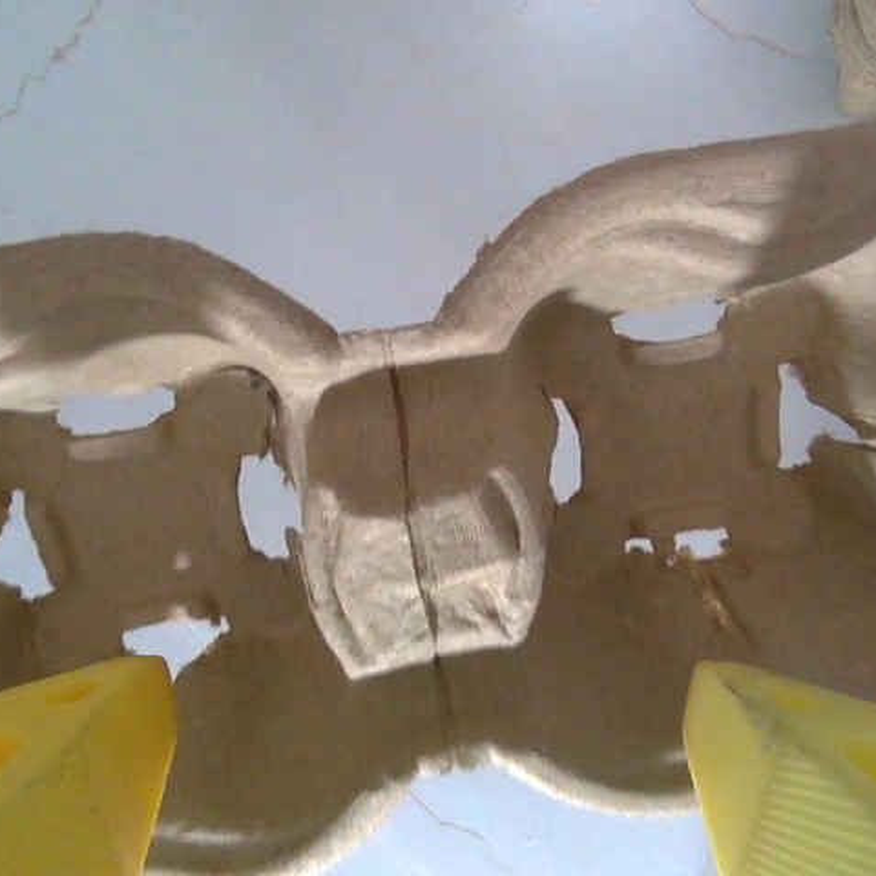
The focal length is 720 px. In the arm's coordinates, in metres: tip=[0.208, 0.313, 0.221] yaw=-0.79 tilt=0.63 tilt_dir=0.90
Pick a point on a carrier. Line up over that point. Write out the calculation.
Carrier: pixel (426, 475)
Going straight down, the gripper lands at: (444, 665)
Gap right in the image ≈ -0.001 m
Gap up in the image ≈ 0.029 m
Image right, in the arm's axes = (cos(yaw), sin(yaw)) = (cos(-0.79), sin(-0.79)) = (0.704, -0.710)
Image up, in the arm's axes = (-sin(yaw), cos(yaw)) = (0.710, 0.704)
Move = gap right · image right + gap up · image up = -0.001 · (0.704, -0.710) + 0.029 · (0.710, 0.704) = (0.020, 0.021) m
Goal = tip + move = (0.208, 0.313) + (0.020, 0.021) = (0.228, 0.334) m
Distance to move = √(0.020² + 0.021²) = 0.029 m
Already lined up (within 0.02 m)? 0.029 ≥ 0.02, so no
